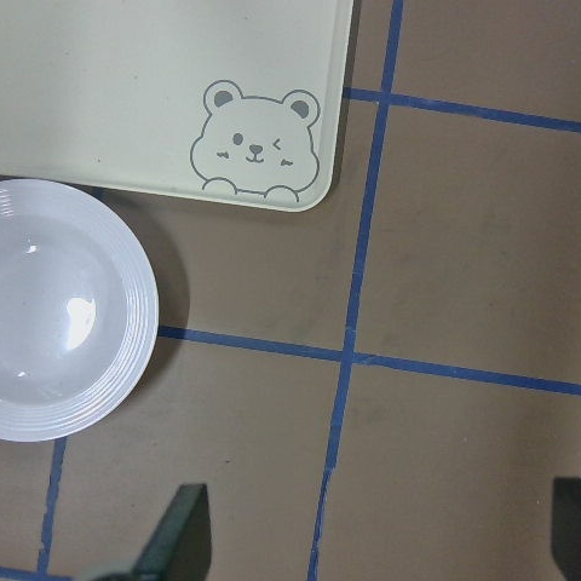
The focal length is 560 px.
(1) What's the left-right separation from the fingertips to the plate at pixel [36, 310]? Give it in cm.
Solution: left: 28.0cm
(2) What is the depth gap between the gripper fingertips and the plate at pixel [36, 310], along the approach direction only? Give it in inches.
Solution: 13.6in
